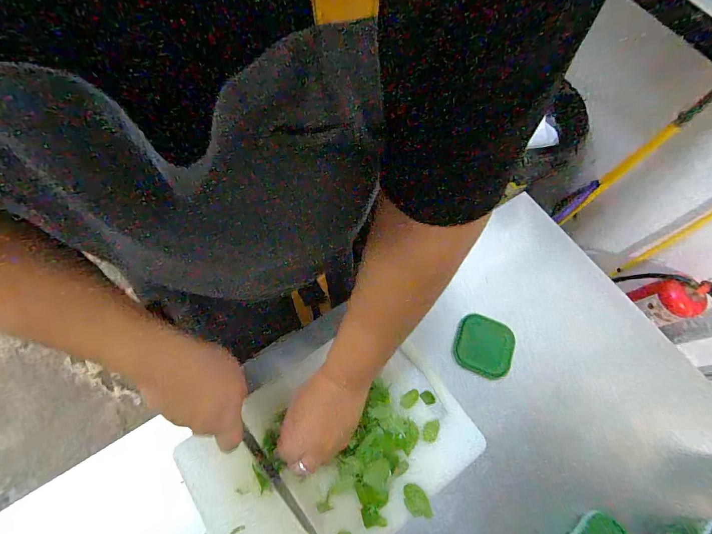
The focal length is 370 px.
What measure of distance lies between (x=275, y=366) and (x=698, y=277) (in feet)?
4.246

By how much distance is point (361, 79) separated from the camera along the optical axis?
0.278m

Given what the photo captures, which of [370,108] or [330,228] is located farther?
[330,228]

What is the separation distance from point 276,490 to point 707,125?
4.667 ft

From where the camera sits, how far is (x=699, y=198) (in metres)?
1.058

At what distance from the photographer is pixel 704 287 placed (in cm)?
99.0

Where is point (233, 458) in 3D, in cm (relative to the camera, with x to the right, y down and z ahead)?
(-15.1, 23.7, 45.9)

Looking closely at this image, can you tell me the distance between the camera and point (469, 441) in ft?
1.644

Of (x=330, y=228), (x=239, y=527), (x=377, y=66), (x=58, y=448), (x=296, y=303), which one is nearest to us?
(x=377, y=66)

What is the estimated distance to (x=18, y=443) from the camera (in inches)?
41.19

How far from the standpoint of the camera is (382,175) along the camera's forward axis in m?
0.311

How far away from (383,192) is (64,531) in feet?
1.764

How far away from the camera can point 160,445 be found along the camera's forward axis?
0.478 meters

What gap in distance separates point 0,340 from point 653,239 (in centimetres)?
211.9

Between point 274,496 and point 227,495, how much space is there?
0.056m

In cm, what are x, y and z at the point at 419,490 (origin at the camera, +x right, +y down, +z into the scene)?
(8.1, 28.5, 46.8)

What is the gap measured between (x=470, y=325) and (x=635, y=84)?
35.90 inches

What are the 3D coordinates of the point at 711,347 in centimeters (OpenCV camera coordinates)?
(113.5, 25.7, 114.7)

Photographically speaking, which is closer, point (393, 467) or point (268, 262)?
point (268, 262)

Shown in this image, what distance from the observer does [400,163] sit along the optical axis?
29.9 centimetres

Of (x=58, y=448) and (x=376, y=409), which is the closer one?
(x=376, y=409)

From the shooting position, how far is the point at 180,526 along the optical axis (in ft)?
1.454

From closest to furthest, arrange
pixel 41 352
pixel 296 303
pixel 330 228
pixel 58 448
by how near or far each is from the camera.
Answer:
1. pixel 330 228
2. pixel 296 303
3. pixel 58 448
4. pixel 41 352
